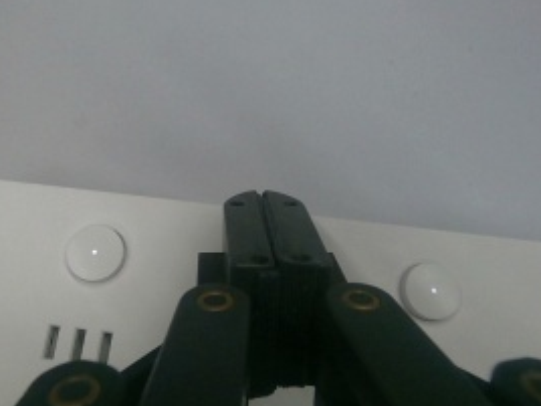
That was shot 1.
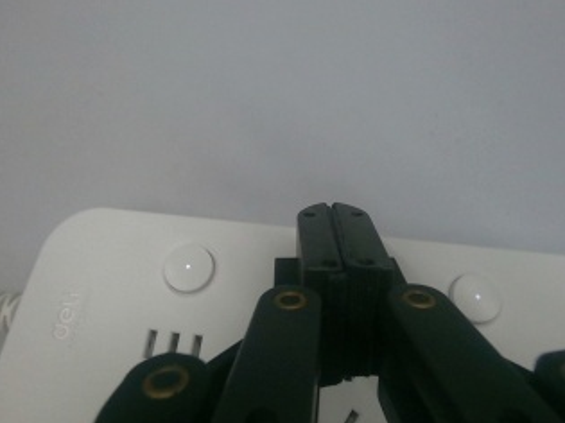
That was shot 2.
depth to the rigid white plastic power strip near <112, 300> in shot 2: 4.4 in
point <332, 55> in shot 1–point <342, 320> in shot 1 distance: 5.1 in
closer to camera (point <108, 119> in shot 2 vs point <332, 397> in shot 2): Point <332, 397> in shot 2
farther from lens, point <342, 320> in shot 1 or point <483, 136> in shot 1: Point <483, 136> in shot 1
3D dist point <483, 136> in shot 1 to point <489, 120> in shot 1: 0.3 in
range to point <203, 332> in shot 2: 4.2 in
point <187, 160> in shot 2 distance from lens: 6.6 in
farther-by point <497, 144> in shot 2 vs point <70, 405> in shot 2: 2.8 in
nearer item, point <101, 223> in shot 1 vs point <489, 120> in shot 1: Point <101, 223> in shot 1
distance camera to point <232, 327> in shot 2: 4.3 in
